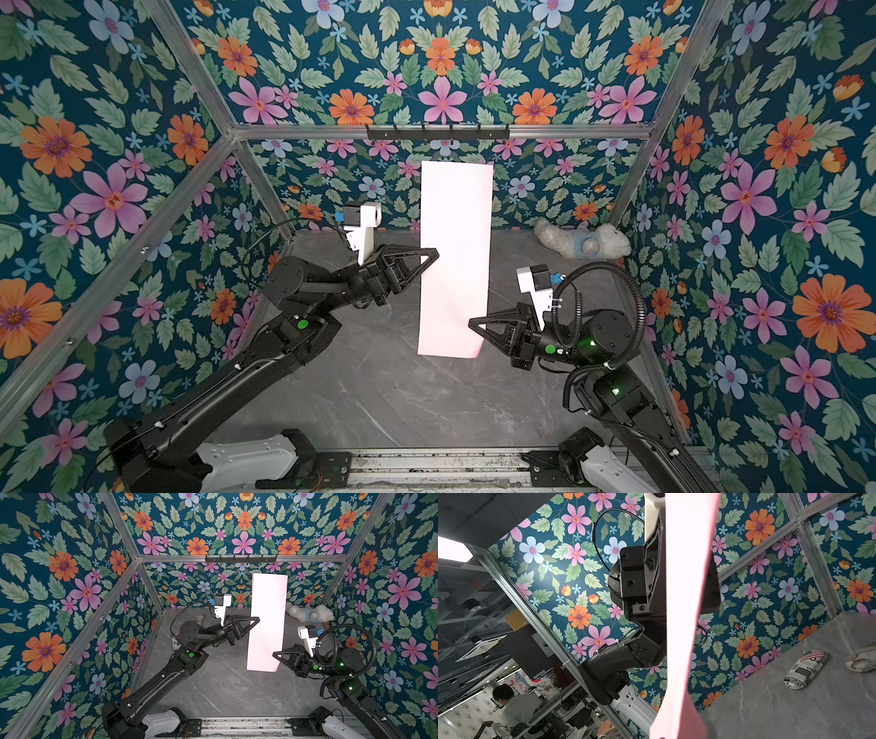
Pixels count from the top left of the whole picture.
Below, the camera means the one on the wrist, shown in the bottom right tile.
Measured from the camera, the printed pouch at <805, 668> is 602 millimeters away.
The overall length of the printed pouch at <805, 668> works out to 164 millimeters.
